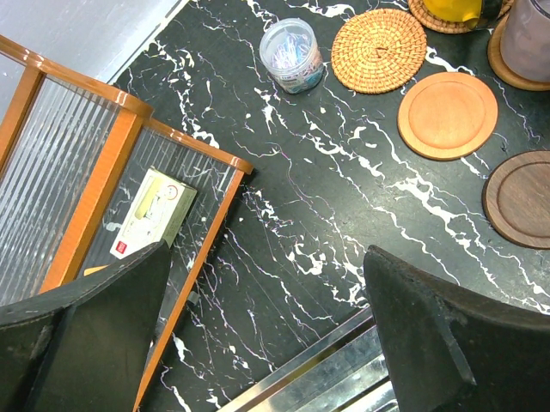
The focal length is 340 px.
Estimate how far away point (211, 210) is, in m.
0.41
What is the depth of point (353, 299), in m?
0.34
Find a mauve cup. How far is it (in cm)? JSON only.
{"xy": [526, 36], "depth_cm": 26.8}
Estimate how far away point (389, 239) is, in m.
0.34
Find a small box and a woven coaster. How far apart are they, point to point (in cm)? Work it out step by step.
Small box: at (163, 201), depth ~ 37.9 cm
Woven coaster: at (379, 47), depth ~ 36.1 cm
Offset across the image ~ 29.0 cm
Depth offset = 37.9 - 36.1 = 1.8 cm
Straight-line distance = sqrt(offset across the image**2 + depth offset**2) = sqrt(29.0**2 + 1.8**2) = 29.1 cm
